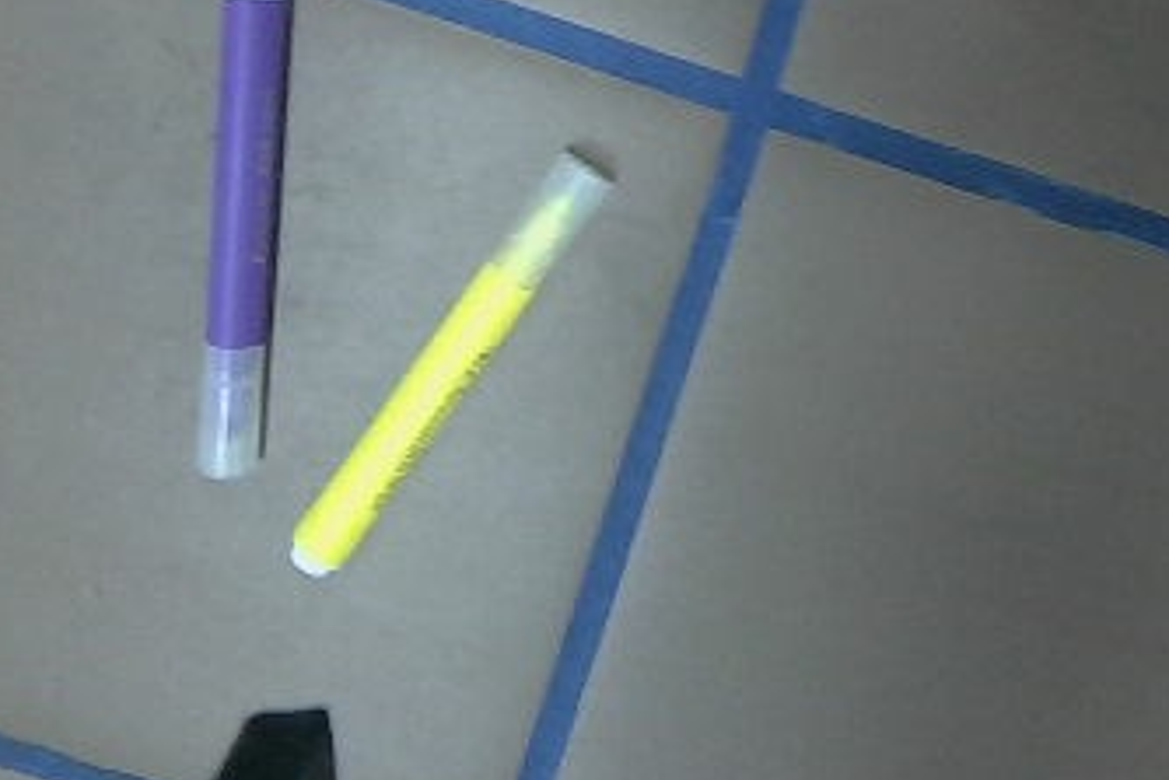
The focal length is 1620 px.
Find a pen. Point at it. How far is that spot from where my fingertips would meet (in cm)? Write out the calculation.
Where the fingertips would meet: pixel (821, 738), depth ≈ 16.0 cm
Pen: pixel (502, 288), depth ≈ 44.5 cm
Forward = object depth - fingertip depth = 44.5 - 16.0 = 28.5 cm
Right of the fingertips ≈ -6.5 cm
Down from the fingertips ≈ -2.1 cm
Straight-line distance = √(forward² + right² + down²) = √(28.5² + (-6.5)² + (-2.1)²) = 29.3 cm
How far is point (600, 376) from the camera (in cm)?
44.9
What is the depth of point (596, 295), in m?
0.446
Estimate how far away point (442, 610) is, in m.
0.457
